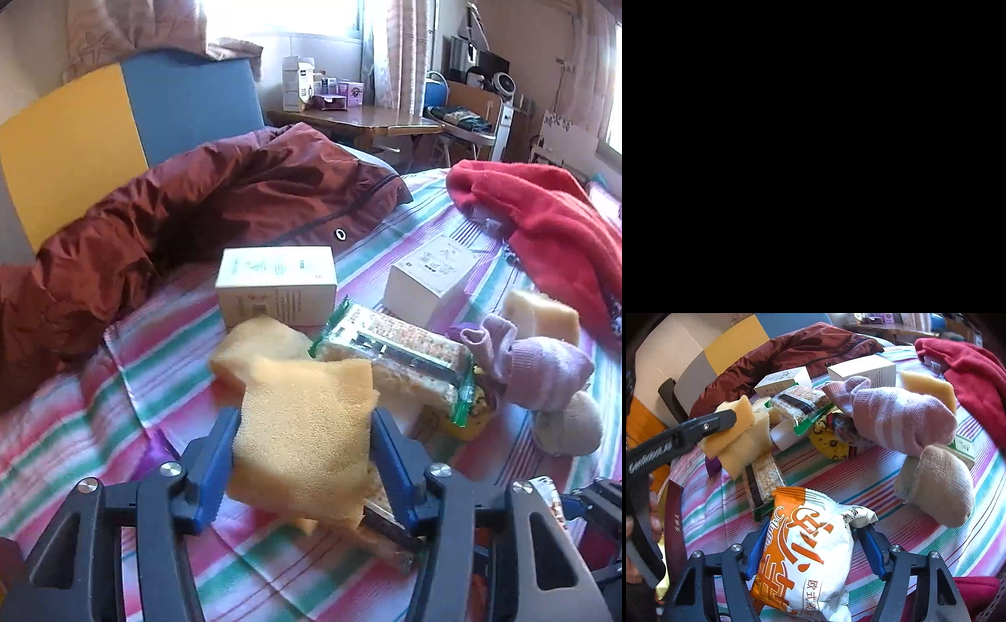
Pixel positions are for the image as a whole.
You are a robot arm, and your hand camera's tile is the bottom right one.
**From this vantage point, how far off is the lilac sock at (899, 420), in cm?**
7.9 centimetres, roughly.

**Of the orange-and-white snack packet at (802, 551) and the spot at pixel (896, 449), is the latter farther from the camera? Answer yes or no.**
Yes

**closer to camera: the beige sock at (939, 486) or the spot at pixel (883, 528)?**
The beige sock at (939, 486) is closer.

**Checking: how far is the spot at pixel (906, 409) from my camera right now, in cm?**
Estimated at 7.3 centimetres.

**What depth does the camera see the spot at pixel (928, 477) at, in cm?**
The camera is 8.0 centimetres from the spot at pixel (928, 477).

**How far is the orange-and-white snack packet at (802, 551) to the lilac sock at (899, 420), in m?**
Just about 0.100 metres.

